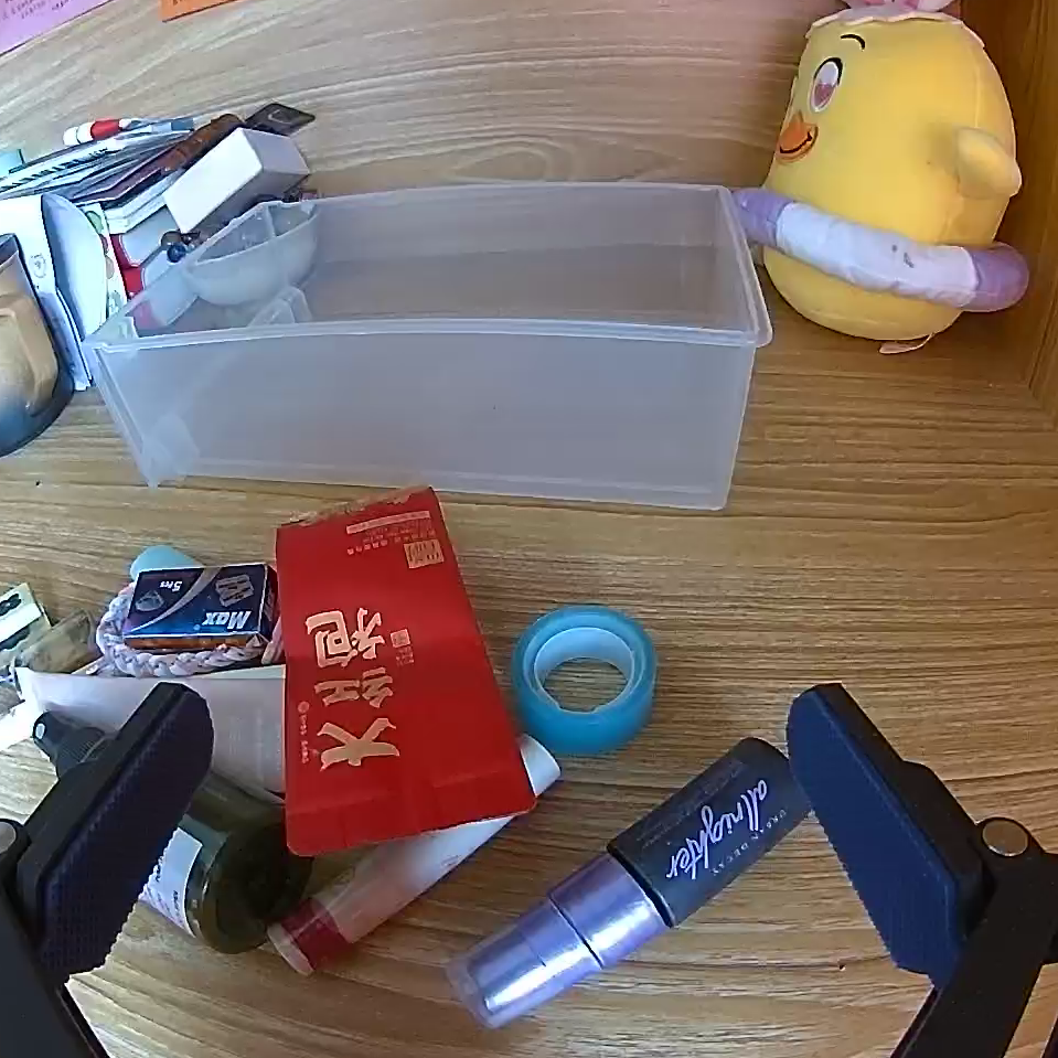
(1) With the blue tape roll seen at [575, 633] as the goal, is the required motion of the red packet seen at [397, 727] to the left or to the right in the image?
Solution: right
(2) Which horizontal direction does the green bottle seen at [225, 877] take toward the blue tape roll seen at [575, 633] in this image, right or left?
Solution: right
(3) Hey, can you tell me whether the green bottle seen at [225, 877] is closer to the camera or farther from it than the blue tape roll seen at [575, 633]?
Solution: closer
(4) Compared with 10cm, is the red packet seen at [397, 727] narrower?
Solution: Yes.
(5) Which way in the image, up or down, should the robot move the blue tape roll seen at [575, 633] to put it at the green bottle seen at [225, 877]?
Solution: down
